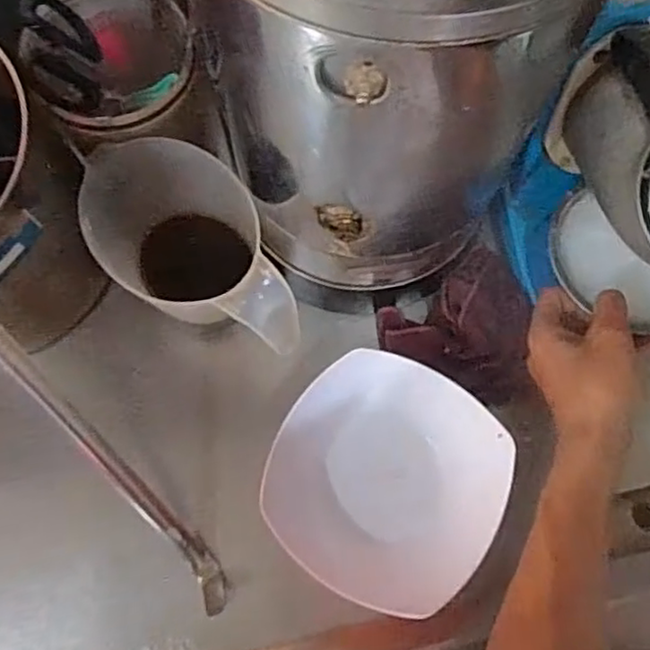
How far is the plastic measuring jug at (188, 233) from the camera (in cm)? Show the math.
Edge pixels: (78, 195), (300, 329)
Real size ≈ 20.4 cm
Size in pixels = sqrt((300 - 78)^2 + (329 - 195)^2) = 259 px
Focal length ≈ 670 px
Distance = focal length * real size / size in pixels = 670 * 20.4 / 259 = 52.8 cm
